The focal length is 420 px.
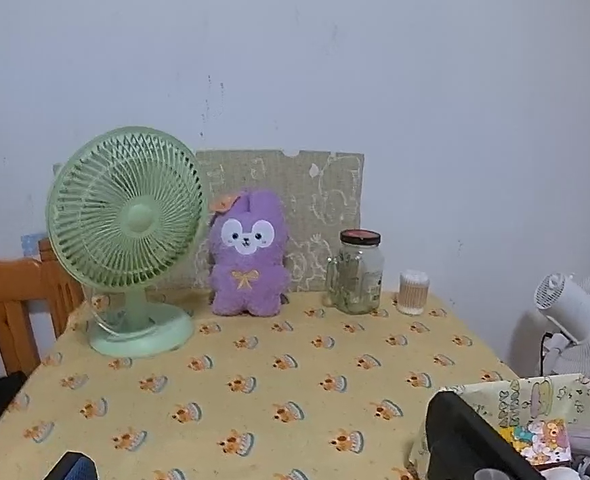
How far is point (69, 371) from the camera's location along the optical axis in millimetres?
499

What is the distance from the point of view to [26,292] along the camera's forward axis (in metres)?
0.715

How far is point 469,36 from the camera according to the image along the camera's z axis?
75.3 cm

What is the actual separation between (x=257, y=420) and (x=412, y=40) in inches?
28.93

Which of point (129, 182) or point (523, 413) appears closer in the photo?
point (523, 413)

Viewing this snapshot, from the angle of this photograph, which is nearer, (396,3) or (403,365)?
(403,365)

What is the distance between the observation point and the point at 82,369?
1.671ft

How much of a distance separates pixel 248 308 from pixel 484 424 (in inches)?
25.04

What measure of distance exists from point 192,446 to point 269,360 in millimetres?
197

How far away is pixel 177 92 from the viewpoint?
711 mm

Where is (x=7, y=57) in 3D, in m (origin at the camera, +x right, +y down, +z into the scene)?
(-0.542, -0.403, 0.630)

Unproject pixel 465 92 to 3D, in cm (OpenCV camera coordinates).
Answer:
(34.7, -32.0, 78.1)

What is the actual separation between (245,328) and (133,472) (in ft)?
1.117

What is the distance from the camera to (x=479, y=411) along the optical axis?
330mm

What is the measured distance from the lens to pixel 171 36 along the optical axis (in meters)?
0.684

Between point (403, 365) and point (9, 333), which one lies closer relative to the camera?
point (403, 365)

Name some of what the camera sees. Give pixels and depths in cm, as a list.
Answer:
- patterned board (318,203): 79.4 cm

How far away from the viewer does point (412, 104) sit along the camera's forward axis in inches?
30.50
